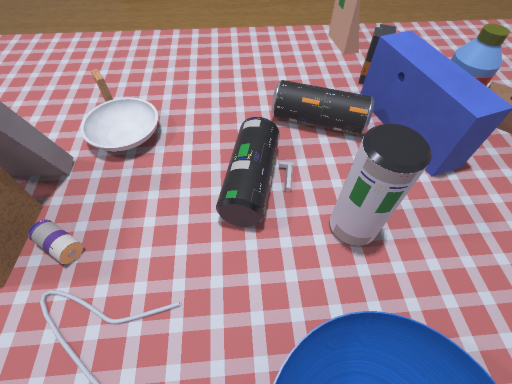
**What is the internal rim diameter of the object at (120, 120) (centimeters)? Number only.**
9.3

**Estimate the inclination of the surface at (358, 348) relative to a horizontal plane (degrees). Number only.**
55

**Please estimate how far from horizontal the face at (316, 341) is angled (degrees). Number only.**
69

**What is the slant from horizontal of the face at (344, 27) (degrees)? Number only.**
89

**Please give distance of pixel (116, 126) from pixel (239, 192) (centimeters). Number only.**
24.3

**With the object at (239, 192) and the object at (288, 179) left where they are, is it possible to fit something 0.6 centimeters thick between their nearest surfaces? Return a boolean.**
True

